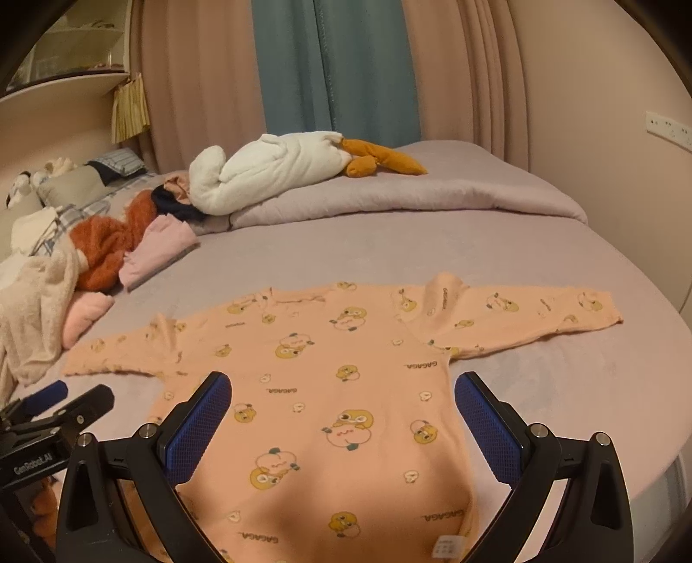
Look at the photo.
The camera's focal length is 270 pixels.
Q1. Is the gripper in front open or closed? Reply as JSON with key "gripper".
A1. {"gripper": "open"}

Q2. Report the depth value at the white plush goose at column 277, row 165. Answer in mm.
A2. approx. 674 mm

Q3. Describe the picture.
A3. A gripper is held over a bed where an orange long-sleeved top with a cartoon duck print is laid flat, with a white plush toy and a pile of clothes and fabrics behind it.

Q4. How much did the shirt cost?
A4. Can't tell from the photo.

